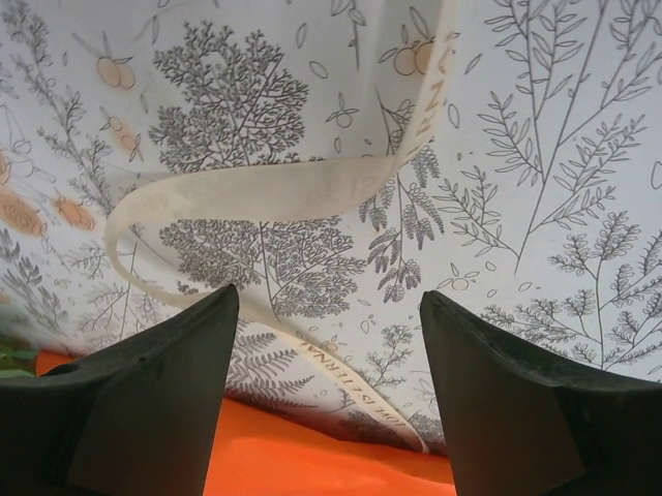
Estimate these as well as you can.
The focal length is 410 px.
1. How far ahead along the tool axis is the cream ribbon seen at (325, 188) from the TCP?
5.0 cm
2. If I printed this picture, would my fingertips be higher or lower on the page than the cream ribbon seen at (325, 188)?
lower
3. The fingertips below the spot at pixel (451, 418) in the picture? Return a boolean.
false
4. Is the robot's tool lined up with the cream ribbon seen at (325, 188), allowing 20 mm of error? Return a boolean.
true
